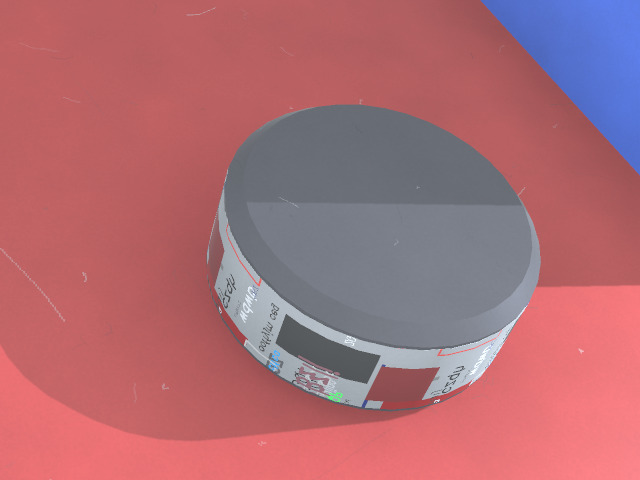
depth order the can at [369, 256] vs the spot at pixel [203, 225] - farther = The spot at pixel [203, 225]
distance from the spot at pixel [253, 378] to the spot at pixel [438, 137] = 9 centimeters
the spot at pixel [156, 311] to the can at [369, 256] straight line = 6 centimeters
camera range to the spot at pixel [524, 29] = 40 centimeters
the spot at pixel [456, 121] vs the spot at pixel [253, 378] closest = The spot at pixel [253, 378]
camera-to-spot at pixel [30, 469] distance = 23 centimeters
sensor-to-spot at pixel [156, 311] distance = 27 centimeters
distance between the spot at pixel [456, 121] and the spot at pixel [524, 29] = 6 centimeters
